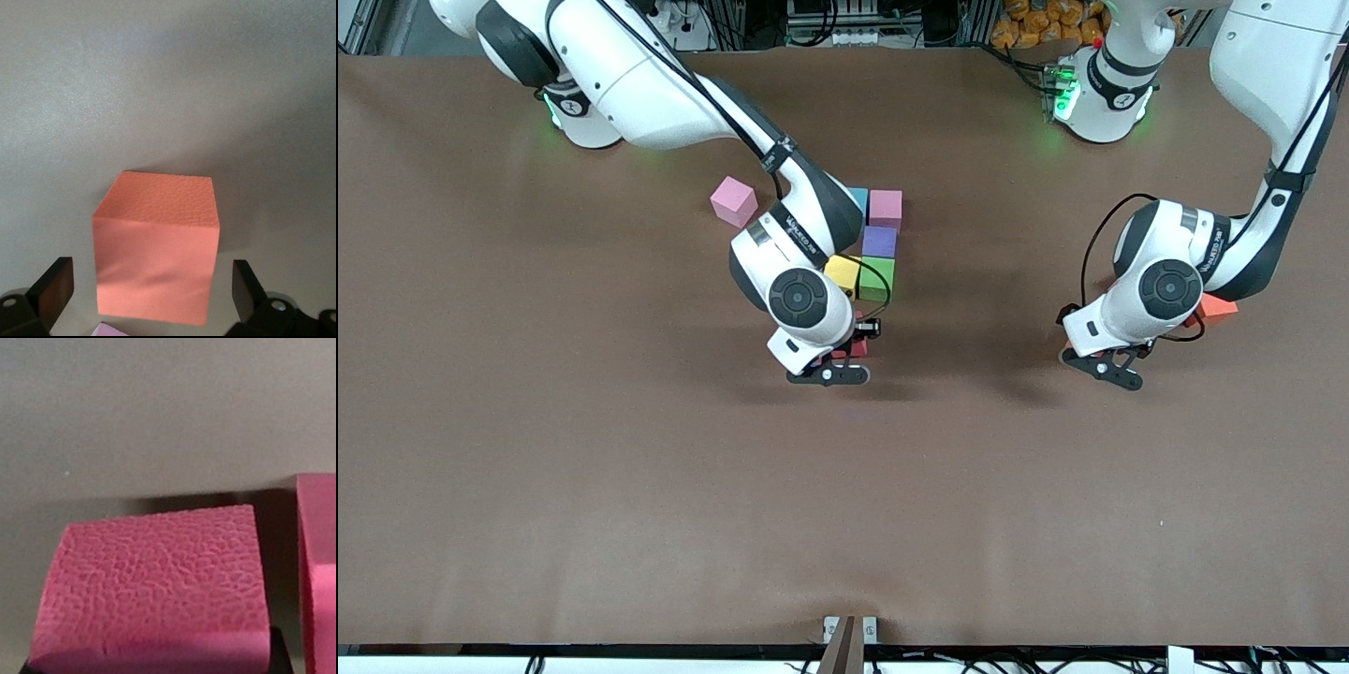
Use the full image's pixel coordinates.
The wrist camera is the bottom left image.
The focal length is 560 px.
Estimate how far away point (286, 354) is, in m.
0.180
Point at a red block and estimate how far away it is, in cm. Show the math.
Pixel: (155, 595)
Endpoints: (31, 647), (269, 647)
Apparent span = 269 − 31 = 238 px
Actual span ≈ 5.7 cm
Distance from the camera = focal length × actual span / apparent span = 560 × 5.7 / 238 = 13.4 cm
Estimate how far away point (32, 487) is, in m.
0.207
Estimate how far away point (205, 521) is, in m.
0.174
